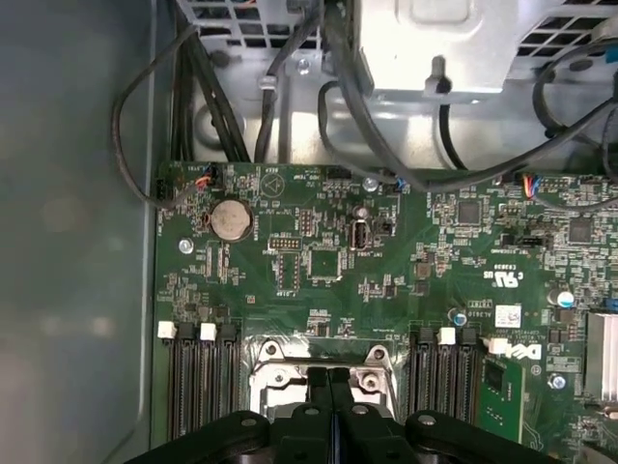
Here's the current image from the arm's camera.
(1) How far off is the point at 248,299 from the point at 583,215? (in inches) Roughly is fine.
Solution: about 7 inches
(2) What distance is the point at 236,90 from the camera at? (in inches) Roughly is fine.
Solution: about 8 inches
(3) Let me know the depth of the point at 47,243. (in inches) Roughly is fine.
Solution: about 5 inches
